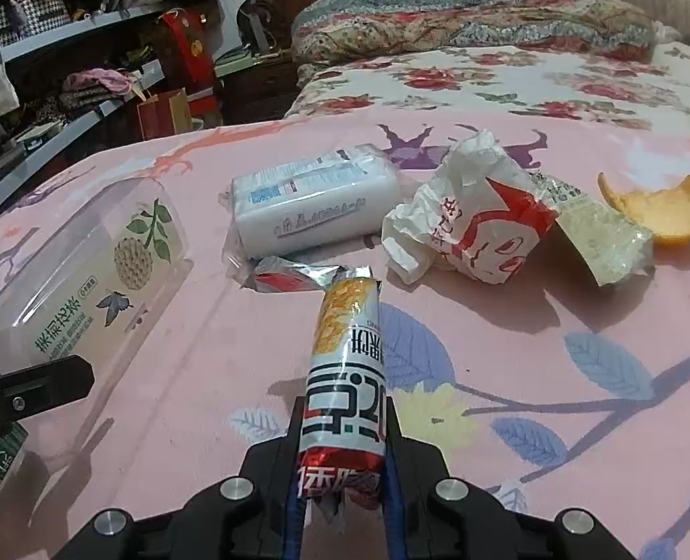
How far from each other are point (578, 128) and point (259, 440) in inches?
16.64

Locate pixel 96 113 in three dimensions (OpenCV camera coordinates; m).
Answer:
(-0.908, -0.637, 1.235)

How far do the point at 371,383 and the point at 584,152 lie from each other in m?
0.338

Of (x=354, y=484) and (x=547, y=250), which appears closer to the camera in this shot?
(x=354, y=484)

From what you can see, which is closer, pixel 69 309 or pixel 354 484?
pixel 354 484

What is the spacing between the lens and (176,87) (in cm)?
177.0

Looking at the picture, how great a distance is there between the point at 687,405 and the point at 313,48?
141.1 centimetres

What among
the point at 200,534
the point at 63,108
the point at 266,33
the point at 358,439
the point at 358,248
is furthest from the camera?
the point at 266,33

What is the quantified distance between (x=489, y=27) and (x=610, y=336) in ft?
4.633

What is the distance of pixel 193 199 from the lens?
333mm

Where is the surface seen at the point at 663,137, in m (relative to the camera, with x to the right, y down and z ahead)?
(0.367, -0.176, 0.352)

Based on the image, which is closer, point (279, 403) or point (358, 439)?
point (358, 439)

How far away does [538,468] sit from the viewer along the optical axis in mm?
117

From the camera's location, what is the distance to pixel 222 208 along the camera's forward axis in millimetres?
302

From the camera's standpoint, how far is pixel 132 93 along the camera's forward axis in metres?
1.413

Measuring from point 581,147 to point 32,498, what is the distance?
1.540ft

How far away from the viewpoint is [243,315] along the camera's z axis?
202mm

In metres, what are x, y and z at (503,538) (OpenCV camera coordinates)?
(0.028, 0.044, 0.057)

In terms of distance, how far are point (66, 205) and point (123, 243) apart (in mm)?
335

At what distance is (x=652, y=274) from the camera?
177mm

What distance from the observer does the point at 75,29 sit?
1088mm

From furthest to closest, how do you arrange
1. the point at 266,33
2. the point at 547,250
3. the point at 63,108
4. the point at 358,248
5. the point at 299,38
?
1. the point at 266,33
2. the point at 299,38
3. the point at 63,108
4. the point at 358,248
5. the point at 547,250

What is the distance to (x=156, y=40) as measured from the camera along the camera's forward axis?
1.632 m
